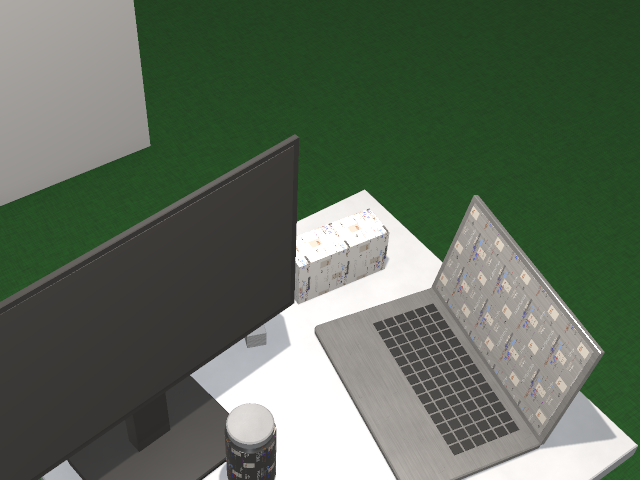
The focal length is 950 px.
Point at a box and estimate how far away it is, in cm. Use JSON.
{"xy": [339, 254], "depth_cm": 154.3}
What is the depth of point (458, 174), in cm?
293.9
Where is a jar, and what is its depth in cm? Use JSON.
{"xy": [250, 443], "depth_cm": 124.1}
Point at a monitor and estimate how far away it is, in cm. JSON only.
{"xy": [147, 332], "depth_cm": 119.2}
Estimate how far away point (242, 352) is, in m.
1.504
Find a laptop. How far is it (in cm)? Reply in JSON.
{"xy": [464, 359], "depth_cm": 149.5}
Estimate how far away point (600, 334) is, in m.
2.521
